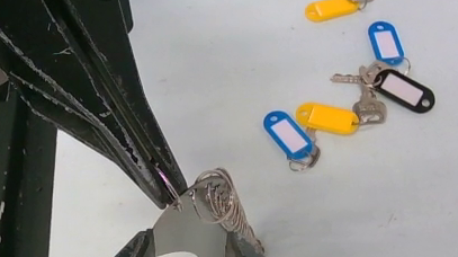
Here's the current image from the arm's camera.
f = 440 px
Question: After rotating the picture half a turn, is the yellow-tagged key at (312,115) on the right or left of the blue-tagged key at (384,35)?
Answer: right

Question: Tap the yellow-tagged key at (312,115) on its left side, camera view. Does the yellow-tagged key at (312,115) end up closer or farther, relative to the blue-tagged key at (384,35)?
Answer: closer

